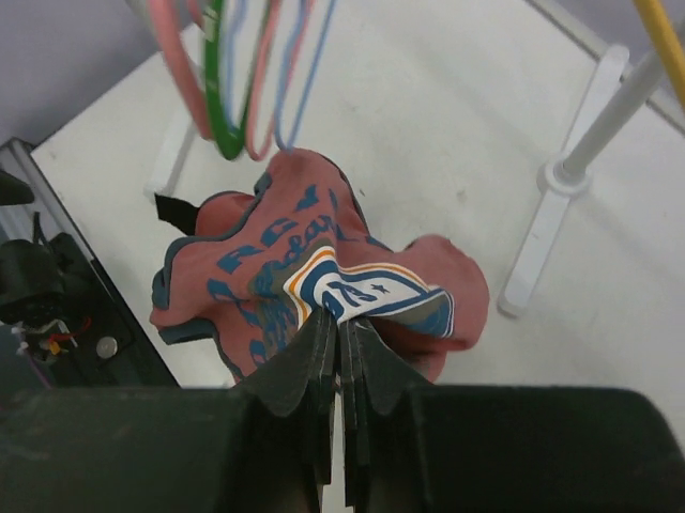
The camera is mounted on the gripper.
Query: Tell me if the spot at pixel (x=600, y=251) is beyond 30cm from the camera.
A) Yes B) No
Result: A) Yes
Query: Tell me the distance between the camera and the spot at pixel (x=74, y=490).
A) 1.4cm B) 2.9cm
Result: B) 2.9cm
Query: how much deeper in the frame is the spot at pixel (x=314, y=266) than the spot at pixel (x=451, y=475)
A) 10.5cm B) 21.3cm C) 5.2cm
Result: A) 10.5cm
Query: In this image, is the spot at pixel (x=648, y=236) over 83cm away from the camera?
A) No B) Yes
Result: A) No
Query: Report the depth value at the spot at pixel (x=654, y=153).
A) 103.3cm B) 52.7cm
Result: B) 52.7cm
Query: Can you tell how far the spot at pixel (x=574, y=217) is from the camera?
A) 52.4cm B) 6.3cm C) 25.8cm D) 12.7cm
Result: A) 52.4cm
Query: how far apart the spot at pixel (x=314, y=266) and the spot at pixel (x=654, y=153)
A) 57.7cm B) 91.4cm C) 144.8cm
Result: A) 57.7cm
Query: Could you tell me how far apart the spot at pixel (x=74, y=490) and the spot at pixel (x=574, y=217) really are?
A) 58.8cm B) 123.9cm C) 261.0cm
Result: A) 58.8cm
